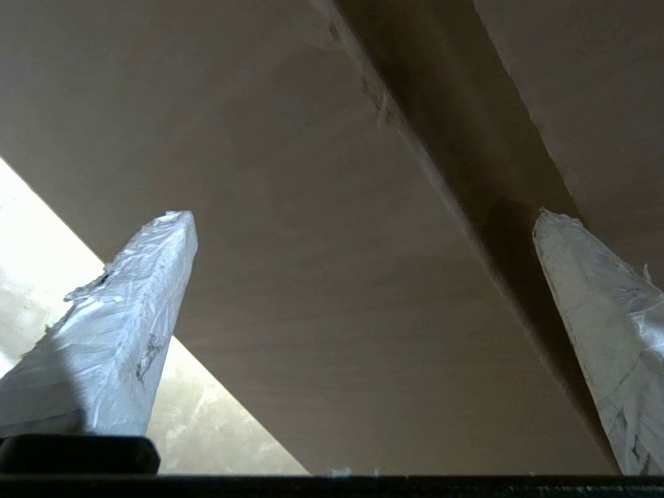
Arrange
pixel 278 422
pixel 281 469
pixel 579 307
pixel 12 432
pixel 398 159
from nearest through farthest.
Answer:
pixel 12 432 → pixel 579 307 → pixel 398 159 → pixel 278 422 → pixel 281 469

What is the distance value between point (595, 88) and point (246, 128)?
10.1 centimetres

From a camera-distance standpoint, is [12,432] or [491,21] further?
[491,21]

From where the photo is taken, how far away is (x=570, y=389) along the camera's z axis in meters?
0.155

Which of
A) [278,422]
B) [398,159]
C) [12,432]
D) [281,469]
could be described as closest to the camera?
[12,432]

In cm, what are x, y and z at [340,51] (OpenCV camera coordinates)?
(0.2, -5.5, 12.3)

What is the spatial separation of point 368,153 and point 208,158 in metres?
0.064

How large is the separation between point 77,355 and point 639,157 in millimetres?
127

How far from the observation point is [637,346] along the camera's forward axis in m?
0.079

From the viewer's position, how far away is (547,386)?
0.158m

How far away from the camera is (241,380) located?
29.7cm

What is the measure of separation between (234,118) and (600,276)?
0.381ft

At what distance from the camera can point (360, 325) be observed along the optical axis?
0.189 meters

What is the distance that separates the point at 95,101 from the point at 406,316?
0.487 ft

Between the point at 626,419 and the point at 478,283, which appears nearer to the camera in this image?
the point at 626,419

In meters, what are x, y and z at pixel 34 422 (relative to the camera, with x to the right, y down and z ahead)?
(-0.043, 0.025, 0.063)

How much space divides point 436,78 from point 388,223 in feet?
0.159

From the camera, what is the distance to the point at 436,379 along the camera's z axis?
7.34 inches

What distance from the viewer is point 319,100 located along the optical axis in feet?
0.441

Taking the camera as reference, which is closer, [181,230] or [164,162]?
[181,230]

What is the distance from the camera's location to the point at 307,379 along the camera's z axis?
0.804ft

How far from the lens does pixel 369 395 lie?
22.2cm

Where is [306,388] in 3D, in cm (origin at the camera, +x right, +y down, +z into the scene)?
(-1.4, 7.9, 25.2)
